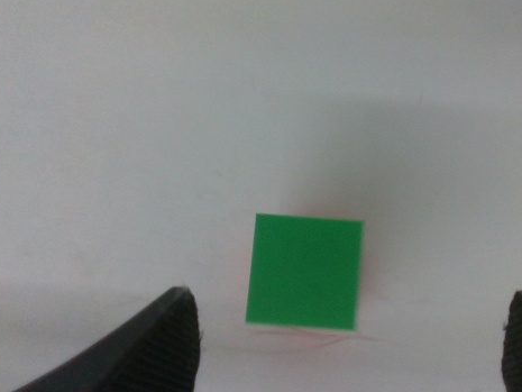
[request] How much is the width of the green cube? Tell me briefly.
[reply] 0.052 m
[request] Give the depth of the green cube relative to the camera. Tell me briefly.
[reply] Around 0.238 m.
